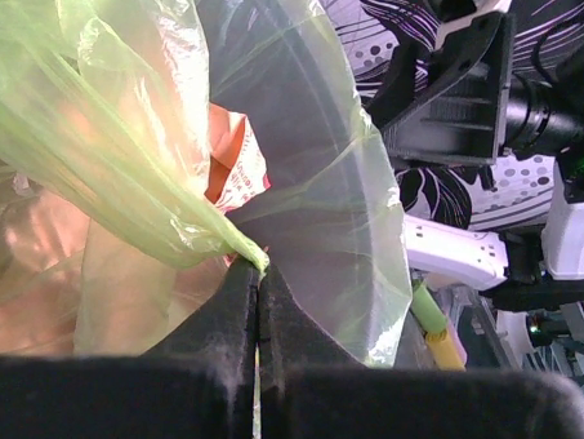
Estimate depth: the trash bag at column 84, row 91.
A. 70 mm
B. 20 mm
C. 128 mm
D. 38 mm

C

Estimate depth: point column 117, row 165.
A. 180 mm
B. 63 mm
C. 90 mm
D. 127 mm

D

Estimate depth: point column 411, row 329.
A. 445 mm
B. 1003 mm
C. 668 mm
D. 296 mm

B

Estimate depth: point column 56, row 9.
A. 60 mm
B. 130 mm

B

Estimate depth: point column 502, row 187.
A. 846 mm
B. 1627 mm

A

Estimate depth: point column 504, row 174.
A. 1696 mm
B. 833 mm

B

